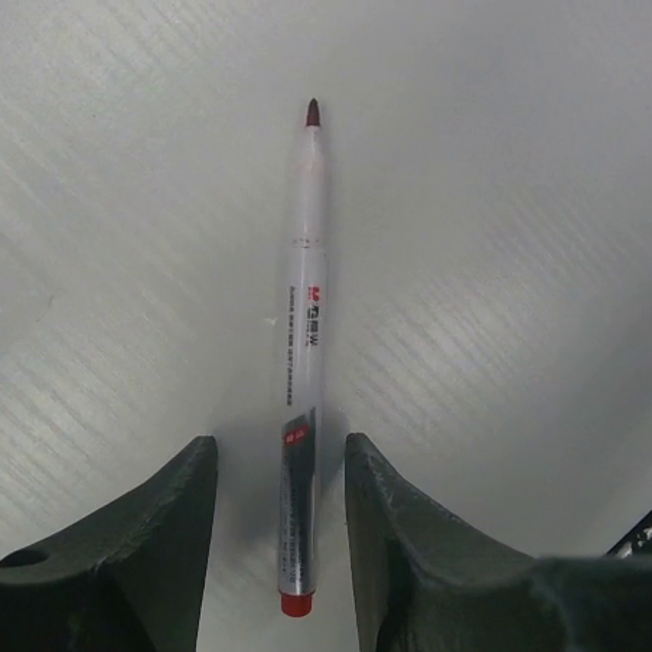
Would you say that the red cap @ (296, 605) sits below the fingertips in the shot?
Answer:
yes
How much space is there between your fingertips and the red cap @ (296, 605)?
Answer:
5 centimeters
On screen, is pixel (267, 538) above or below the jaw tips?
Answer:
below
